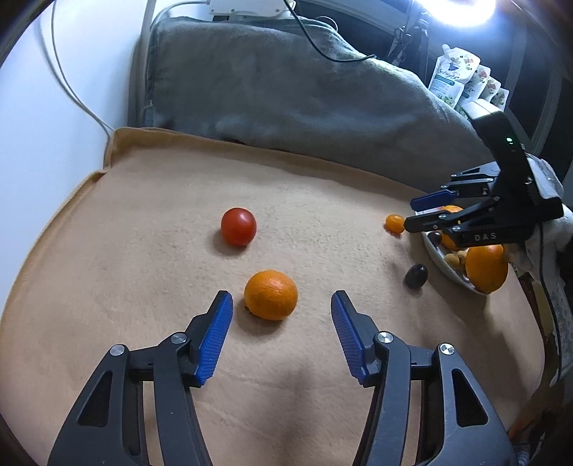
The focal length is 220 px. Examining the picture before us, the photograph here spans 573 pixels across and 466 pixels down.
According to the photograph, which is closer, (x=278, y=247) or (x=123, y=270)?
(x=123, y=270)

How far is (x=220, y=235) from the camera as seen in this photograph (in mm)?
189

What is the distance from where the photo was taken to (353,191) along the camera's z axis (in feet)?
0.966

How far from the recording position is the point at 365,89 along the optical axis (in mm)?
226

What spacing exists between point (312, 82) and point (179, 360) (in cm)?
29.2

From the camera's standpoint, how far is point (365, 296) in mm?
180

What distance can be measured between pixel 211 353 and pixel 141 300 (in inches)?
3.41

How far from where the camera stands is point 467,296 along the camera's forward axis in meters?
0.209

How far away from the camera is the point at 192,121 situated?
25.7 centimetres

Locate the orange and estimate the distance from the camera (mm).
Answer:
(270, 294), 133 mm

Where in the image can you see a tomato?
(237, 226)

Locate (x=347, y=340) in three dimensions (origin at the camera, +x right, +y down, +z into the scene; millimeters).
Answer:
(28, 44, 85)

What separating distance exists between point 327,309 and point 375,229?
0.134 metres

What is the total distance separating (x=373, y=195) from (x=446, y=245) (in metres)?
0.136

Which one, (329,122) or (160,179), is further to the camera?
(329,122)

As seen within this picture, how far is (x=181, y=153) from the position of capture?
252mm

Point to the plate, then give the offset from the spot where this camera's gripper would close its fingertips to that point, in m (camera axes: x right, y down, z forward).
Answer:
(438,258), offset (0.181, -0.012, 0.076)

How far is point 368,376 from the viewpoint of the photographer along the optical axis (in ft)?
0.203

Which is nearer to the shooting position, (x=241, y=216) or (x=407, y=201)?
(x=241, y=216)

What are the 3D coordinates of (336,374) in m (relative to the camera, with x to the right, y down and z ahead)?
(0.037, 0.093, 0.127)
